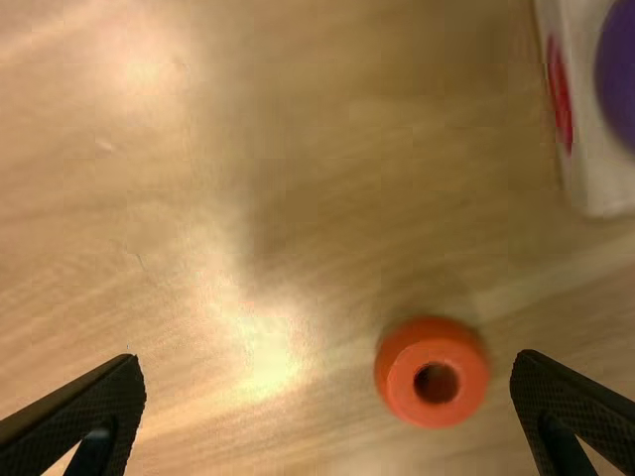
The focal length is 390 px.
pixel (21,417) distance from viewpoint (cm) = 6
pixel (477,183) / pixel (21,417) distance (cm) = 15
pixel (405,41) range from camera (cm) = 14
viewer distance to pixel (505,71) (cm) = 14
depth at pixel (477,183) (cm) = 15
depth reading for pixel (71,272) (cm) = 16
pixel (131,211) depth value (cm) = 16
